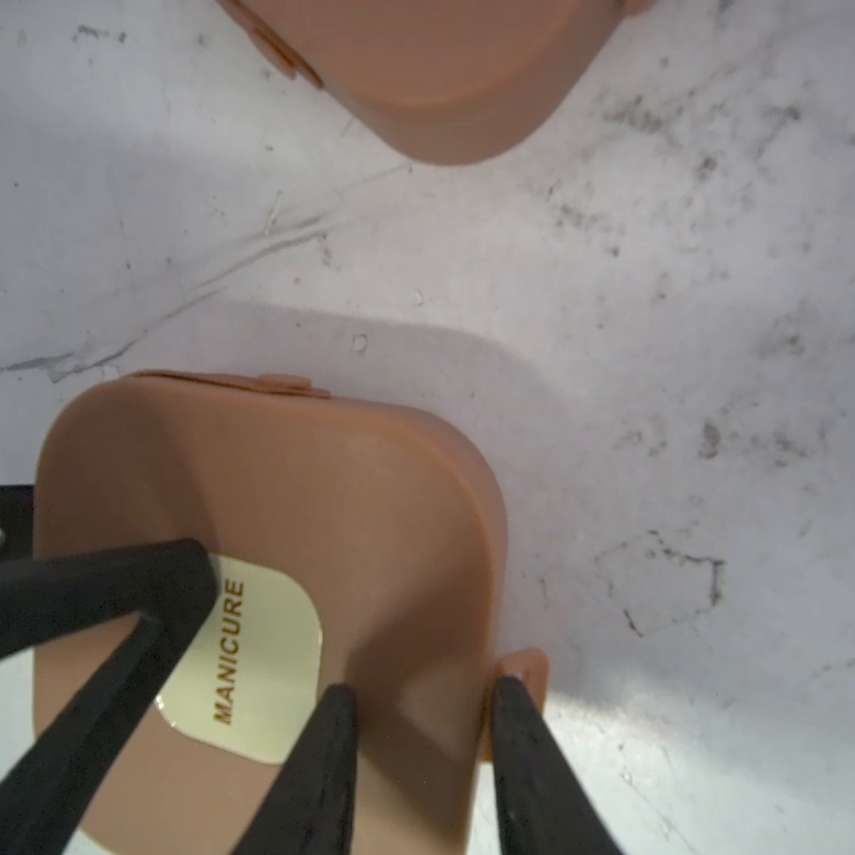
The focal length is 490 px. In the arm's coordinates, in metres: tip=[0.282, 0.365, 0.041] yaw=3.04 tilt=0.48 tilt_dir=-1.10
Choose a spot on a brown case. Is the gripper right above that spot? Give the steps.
Brown case: at (454, 74)
Spot straight below the gripper: (422, 711)
Offset right in the picture: about 0.006 m
Offset up in the picture: about 0.106 m
Picture right, in the arm's axes = (cos(yaw), sin(yaw)) = (cos(3.04), sin(3.04)) = (-0.995, 0.101)
Picture up, in the arm's axes = (-sin(yaw), cos(yaw)) = (-0.101, -0.995)
Move = offset right * picture right + offset up * picture up = 0.006 * (-0.995, 0.101) + 0.106 * (-0.101, -0.995) = (-0.017, -0.105) m
Target = tip + move = (0.282, 0.365) + (-0.017, -0.105) = (0.265, 0.260) m
Length of the move = sqrt((-0.017)^2 + (-0.105)^2) = 0.106 m
Lined up (within 0.02 m)? 0.106 >= 0.02, so no
